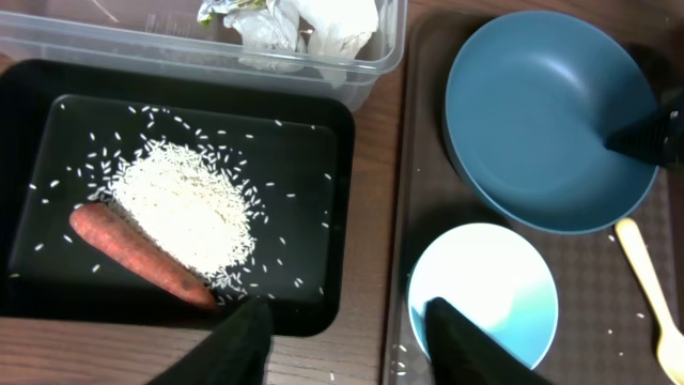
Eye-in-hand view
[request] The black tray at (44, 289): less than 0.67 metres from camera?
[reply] yes
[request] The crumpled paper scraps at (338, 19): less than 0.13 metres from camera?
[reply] no
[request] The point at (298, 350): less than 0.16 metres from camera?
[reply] no
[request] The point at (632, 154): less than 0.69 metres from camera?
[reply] yes
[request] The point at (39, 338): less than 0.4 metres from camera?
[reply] yes
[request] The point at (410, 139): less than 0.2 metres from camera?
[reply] no
